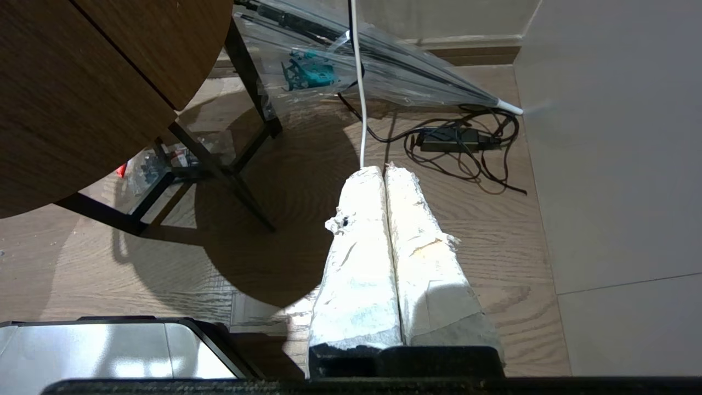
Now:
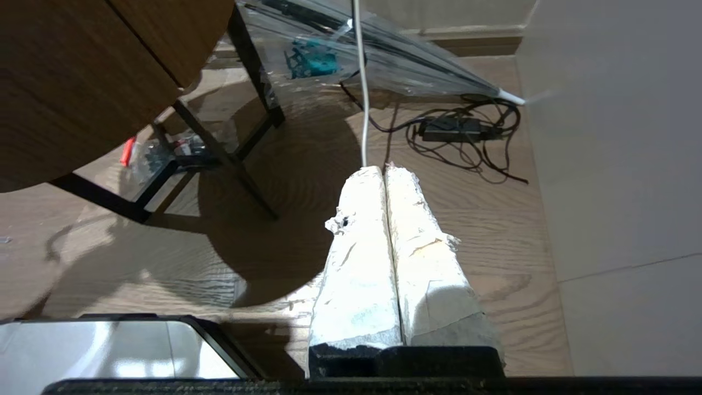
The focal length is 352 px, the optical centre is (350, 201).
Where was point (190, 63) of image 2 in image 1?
[185, 88]
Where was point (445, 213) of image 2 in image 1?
[444, 224]
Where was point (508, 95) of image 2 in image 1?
[506, 104]
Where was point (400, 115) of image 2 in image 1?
[398, 125]
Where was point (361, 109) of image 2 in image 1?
[359, 119]
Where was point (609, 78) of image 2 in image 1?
[608, 92]
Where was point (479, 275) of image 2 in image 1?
[479, 287]
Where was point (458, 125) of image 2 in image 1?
[457, 136]
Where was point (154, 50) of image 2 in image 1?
[148, 76]
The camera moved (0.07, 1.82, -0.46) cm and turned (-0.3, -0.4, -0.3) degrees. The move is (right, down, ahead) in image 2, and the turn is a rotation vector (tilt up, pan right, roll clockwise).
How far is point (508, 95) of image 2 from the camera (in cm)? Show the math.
Match in image 1: (506, 104)
Lens distortion: small
Without the rotation = (506, 104) rotated by (0.3, 0.4, 0.3) degrees = (510, 103)
Parallax in y = 103 − 95 = 8 px, too small to triangulate
Estimated depth ≈ 72.3 cm
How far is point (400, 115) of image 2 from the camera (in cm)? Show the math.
Match in image 1: (398, 125)
Lens distortion: small
Without the rotation = (398, 125) rotated by (0.3, 0.4, 0.3) degrees = (401, 123)
Parallax in y = 123 − 115 = 8 px, too small to triangulate
Estimated depth ≈ 74.4 cm
